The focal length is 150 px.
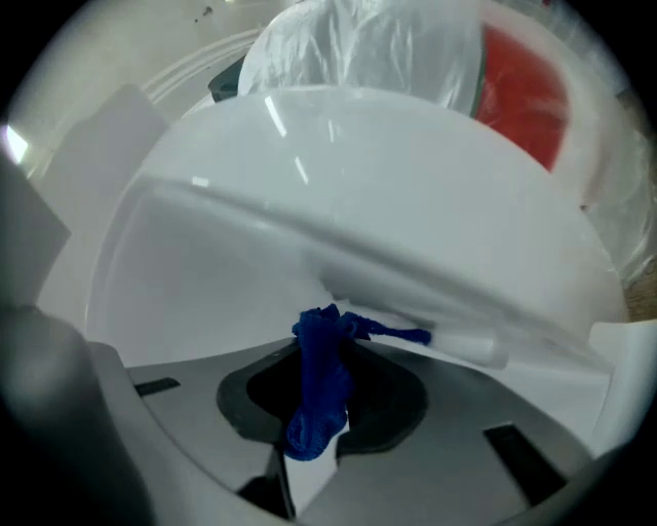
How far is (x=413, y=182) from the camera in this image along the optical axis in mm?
83

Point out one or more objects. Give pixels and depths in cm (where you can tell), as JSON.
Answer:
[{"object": "white inner wall", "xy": [204, 276]}, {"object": "bunched blue cloth", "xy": [320, 380], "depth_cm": 8.0}]

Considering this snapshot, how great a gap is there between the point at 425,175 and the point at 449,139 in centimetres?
2.5

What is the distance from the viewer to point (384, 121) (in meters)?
0.07

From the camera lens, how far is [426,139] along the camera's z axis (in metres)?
0.06

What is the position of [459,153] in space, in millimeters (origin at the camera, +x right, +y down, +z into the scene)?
(71, -59, 60)

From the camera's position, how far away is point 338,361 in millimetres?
88

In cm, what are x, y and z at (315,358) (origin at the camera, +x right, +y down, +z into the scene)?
(-0.8, 5.9, 8.4)

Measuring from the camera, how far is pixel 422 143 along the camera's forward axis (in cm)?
6.5

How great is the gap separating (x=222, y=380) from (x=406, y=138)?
14.7 cm

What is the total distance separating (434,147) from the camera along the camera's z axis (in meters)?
0.06

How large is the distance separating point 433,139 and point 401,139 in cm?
1.8

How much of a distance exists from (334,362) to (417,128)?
0.14m

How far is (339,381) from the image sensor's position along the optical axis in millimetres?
79

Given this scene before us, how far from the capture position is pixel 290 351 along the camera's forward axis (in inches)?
3.03
